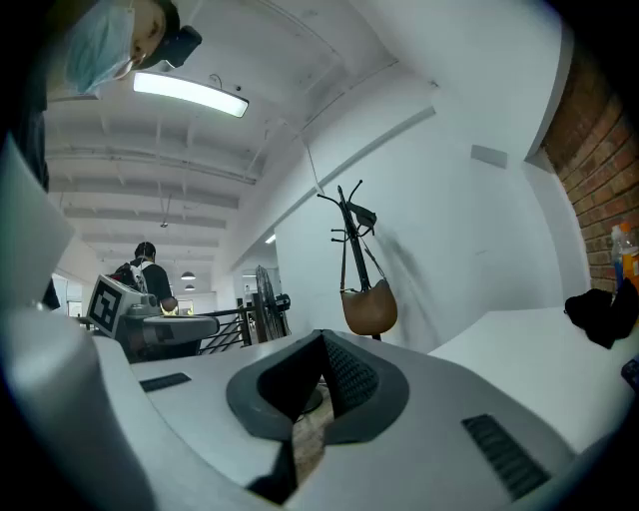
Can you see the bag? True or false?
true

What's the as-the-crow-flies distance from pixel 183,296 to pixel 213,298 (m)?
Best guess: 1.32 m.

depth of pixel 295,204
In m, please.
Somewhere near 1.79 m.

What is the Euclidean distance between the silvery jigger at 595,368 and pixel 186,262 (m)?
I can't spot any silvery jigger.

